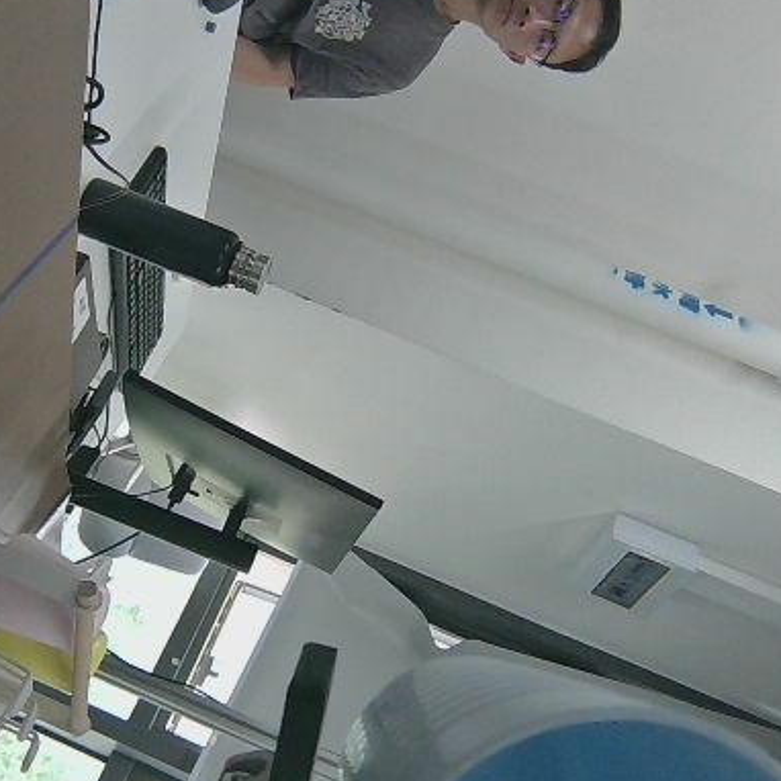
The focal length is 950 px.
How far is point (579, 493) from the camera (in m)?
2.597
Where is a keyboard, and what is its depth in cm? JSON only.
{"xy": [133, 281], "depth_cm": 134.3}
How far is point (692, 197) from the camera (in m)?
2.644
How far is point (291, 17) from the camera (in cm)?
170.7
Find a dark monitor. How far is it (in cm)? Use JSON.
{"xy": [297, 512], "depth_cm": 115.6}
